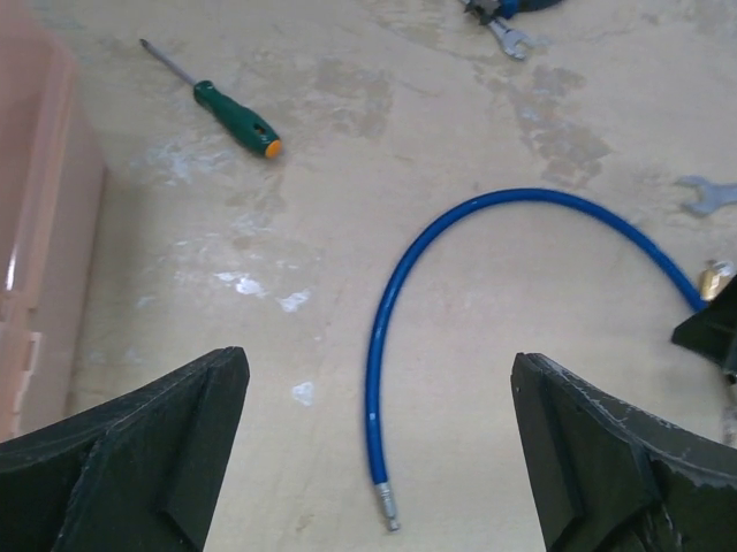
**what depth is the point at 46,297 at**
27.9 centimetres

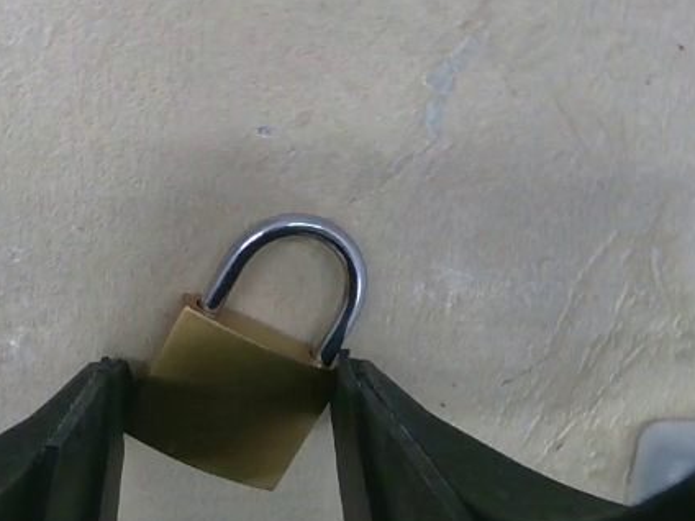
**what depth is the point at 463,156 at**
15.0 centimetres

